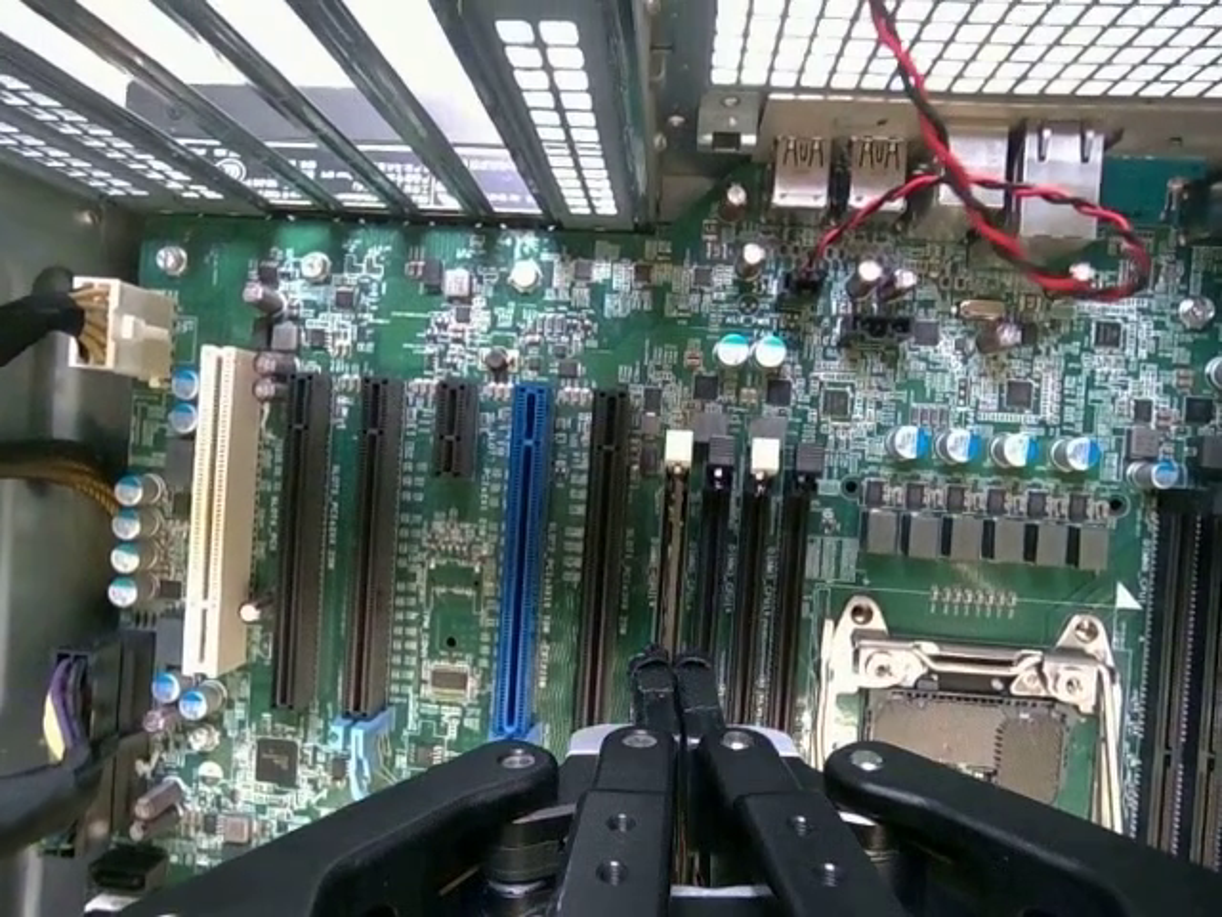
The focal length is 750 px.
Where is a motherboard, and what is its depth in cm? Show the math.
Position in the image: (451, 467)
Endpoints: (116, 525), (1200, 511)
Size in the image = sqrt((1200 - 116)^2 + (525 - 511)^2) = 1084 px
Actual size ≈ 27.4 cm
Depth = focal length * actual size / size in the image = 750 * 27.4 / 1084 = 19.0 cm
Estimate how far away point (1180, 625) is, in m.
0.183
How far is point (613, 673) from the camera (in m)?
0.196
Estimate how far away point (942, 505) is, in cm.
19.1
